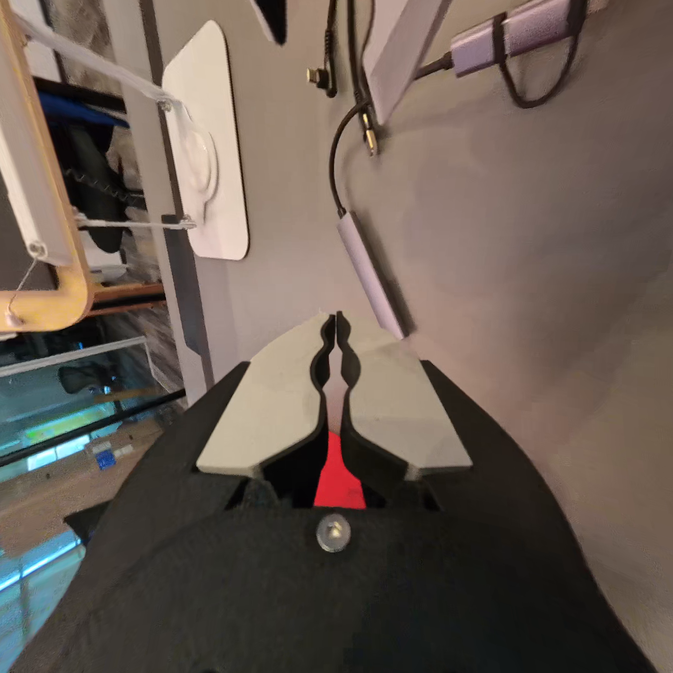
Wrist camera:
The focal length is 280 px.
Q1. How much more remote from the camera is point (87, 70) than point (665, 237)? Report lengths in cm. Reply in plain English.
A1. It's 242.0 cm farther away.

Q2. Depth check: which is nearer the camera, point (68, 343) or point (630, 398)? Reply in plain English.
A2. Looks like point (630, 398).

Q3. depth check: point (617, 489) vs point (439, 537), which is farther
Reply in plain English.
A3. Point (617, 489) is the farther one.

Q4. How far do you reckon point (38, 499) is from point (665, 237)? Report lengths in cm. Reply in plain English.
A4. Straight line: 412.9 cm.

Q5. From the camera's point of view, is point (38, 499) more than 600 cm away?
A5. no

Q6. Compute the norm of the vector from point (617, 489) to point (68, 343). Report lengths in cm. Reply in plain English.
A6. Straight line: 674.5 cm.

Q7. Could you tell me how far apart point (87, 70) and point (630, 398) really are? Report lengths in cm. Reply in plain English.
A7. Close to 416.4 cm.

